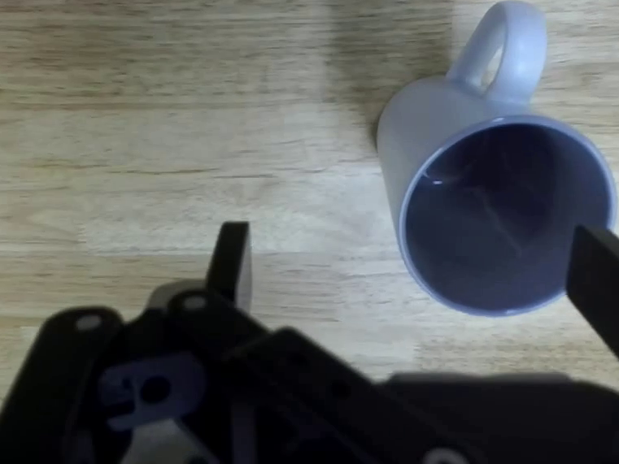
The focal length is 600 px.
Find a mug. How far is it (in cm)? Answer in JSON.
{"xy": [496, 176], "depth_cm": 33.2}
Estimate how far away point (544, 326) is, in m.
0.40
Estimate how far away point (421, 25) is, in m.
0.33
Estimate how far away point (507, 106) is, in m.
0.23
